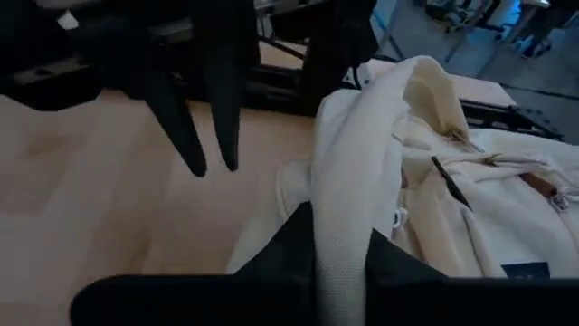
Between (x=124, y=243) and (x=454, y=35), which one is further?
(x=454, y=35)

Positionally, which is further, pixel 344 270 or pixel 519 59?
pixel 519 59

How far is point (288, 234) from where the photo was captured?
0.252 ft

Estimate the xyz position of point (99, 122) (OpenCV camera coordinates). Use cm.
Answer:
(-19.8, -4.3, 30.1)

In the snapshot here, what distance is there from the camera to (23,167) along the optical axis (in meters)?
0.251

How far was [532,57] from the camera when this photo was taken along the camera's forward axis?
11.746 ft

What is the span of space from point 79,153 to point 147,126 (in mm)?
67

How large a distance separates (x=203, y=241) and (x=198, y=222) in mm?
18

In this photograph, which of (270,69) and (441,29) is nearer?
(270,69)

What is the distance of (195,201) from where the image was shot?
265mm

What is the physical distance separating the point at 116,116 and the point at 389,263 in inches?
13.09

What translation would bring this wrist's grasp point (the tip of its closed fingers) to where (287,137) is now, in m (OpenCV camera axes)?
(-0.015, -0.051, 0.240)

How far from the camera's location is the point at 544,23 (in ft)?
11.274

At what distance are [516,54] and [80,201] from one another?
182.59 inches

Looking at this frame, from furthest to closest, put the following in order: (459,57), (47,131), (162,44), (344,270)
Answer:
(459,57)
(47,131)
(162,44)
(344,270)

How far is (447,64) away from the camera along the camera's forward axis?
2.966 meters

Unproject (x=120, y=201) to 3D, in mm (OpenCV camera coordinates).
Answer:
(-146, 31, 250)

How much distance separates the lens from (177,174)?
0.280m

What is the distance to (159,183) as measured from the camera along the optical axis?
270mm

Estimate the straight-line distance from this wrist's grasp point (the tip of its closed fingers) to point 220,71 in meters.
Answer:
0.083

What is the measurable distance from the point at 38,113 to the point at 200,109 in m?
0.158

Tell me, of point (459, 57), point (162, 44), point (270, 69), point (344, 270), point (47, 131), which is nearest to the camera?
point (344, 270)

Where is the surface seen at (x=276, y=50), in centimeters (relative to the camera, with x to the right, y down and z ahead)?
(-2.4, -18.3, 47.0)

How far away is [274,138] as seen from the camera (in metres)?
0.343

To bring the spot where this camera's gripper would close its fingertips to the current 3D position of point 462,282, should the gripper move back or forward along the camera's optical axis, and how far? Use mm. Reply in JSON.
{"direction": "back", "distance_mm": 74}

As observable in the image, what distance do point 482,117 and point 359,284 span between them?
503 mm

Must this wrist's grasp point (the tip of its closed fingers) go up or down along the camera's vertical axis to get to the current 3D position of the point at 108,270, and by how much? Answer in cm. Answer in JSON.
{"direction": "down", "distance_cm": 5.8}
